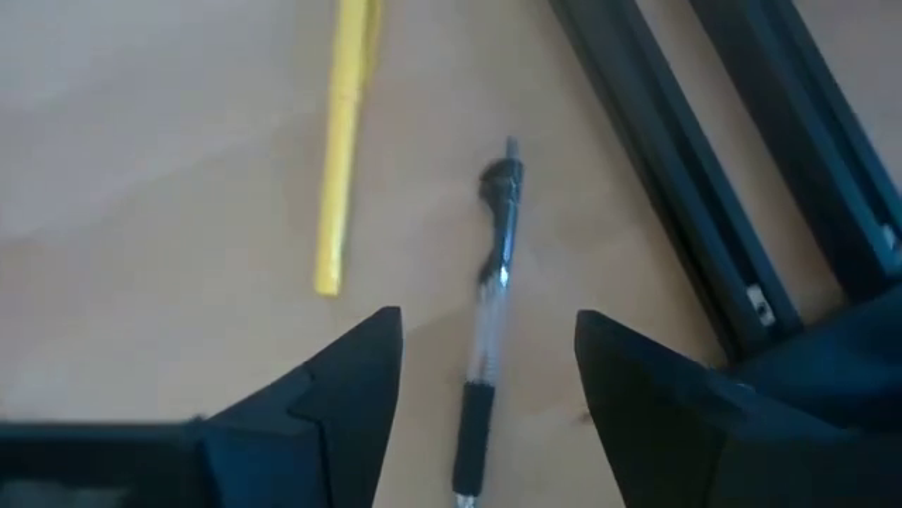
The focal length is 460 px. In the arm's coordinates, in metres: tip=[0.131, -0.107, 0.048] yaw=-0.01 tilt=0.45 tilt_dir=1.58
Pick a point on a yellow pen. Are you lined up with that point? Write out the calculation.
Yellow pen: pixel (358, 54)
Going straight down, the gripper lands at: (479, 318)
Gap right in the picture ≈ -0.050 m
Gap up in the picture ≈ 0.106 m
Picture right, in the arm's axes = (cos(yaw), sin(yaw)) = (cos(-0.01), sin(-0.01)) = (1.000, -0.010)
Picture up, in the arm's axes = (-sin(yaw), cos(yaw)) = (0.010, 1.000)
Move = gap right · picture right + gap up · picture up = -0.050 · (1.000, -0.010) + 0.106 · (0.010, 1.000) = (-0.049, 0.106) m
New position = tip + move = (0.131, -0.107) + (-0.049, 0.106) = (0.082, -0.001) m
Distance to move = √((-0.049)² + 0.106²) = 0.117 m
Lined up (within 0.02 m)? 0.117 ≥ 0.02, so no
